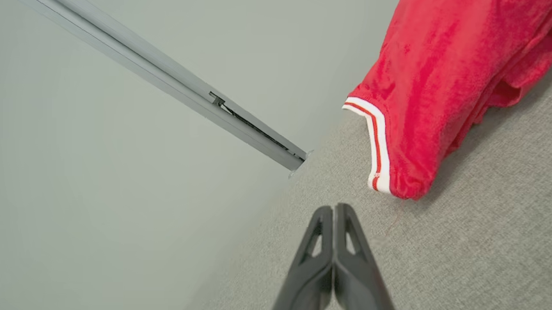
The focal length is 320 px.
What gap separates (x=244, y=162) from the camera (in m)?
0.81

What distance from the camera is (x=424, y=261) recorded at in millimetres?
186

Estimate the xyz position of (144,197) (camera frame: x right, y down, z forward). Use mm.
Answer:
(-331, 111, 865)

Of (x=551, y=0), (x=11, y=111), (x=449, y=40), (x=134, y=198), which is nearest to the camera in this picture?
(x=551, y=0)

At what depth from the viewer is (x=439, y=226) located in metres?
0.19

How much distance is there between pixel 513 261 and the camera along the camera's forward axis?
0.14 metres

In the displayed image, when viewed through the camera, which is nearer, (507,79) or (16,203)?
(507,79)

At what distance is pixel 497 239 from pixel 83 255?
105.0 centimetres

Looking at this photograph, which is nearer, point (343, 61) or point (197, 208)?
point (343, 61)

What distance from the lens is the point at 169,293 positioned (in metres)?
0.99

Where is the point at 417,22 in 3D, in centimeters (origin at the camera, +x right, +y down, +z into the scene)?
(9.9, -9.3, 21.8)

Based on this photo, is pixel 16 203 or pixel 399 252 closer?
pixel 399 252

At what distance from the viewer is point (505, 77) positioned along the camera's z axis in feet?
0.58

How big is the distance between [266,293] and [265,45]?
1.740 ft

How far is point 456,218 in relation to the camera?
7.33 inches

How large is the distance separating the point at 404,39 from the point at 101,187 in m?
0.84

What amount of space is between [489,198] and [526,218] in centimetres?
2.8

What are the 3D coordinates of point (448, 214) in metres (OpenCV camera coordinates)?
(0.114, 0.039, 0.194)

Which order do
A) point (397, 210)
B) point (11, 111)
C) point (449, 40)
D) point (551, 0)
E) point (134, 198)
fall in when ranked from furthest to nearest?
point (134, 198) → point (11, 111) → point (397, 210) → point (449, 40) → point (551, 0)

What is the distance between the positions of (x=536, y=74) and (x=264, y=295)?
32.1cm

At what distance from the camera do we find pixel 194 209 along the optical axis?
0.88 metres

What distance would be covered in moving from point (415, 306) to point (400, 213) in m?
0.08

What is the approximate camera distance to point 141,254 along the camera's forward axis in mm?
935
